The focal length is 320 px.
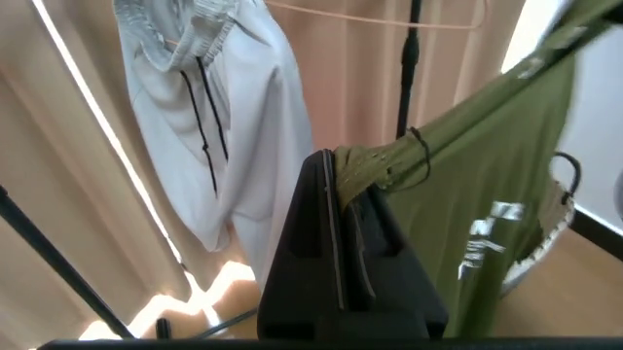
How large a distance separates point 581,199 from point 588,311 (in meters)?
0.450

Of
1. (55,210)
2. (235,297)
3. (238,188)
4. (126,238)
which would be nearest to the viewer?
(238,188)

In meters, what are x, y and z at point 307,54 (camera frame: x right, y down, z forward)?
(-0.006, -0.323, 0.856)

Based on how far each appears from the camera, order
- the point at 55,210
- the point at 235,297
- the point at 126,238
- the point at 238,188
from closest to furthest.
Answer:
the point at 238,188
the point at 55,210
the point at 126,238
the point at 235,297

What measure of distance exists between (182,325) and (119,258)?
31.1cm

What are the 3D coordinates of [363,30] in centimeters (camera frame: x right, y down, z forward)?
(15.1, -40.3, 88.5)

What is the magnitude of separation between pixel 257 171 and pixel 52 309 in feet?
2.821

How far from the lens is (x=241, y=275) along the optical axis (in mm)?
1167

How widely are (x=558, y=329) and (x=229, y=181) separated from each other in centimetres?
112.5

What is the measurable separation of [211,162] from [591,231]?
1.461 metres

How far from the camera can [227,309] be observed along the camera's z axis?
1083 millimetres

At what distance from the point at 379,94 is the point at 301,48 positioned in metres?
0.324

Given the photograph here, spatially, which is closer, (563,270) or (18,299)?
(18,299)

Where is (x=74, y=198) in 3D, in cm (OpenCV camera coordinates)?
(-59.2, 6.2, 78.9)

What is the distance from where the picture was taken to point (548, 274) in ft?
3.681

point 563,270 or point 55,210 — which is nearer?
point 55,210

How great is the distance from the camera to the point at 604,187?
1163 mm

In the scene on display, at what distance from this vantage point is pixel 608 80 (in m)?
1.010

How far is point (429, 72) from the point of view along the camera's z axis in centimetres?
110.1

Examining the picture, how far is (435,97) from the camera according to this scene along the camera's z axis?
118.5 cm

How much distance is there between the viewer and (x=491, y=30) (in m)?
1.141

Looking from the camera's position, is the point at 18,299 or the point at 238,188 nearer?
the point at 238,188

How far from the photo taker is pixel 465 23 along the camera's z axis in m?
1.059
